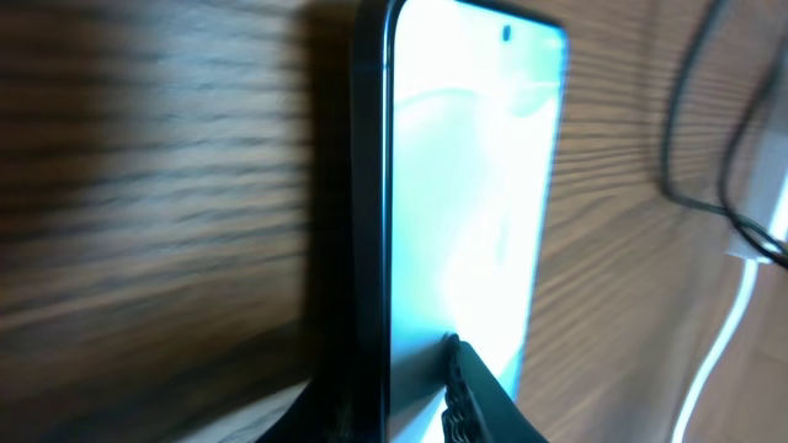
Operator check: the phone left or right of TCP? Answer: The phone is positioned to the gripper's right.
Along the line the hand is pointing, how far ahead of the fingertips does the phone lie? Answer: Looking down the gripper's axis, the fingertips are behind the phone by 0.5 inches.
